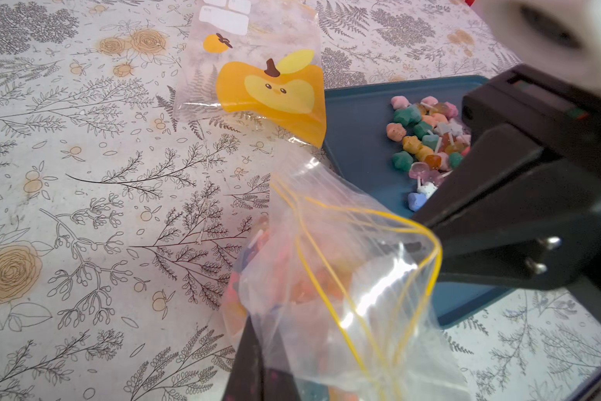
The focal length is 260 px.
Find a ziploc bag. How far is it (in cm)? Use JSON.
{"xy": [253, 53], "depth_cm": 35.1}
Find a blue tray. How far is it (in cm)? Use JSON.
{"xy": [358, 148], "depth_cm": 30.8}
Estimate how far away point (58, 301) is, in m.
0.184
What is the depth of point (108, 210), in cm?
22.0
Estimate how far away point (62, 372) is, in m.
0.168
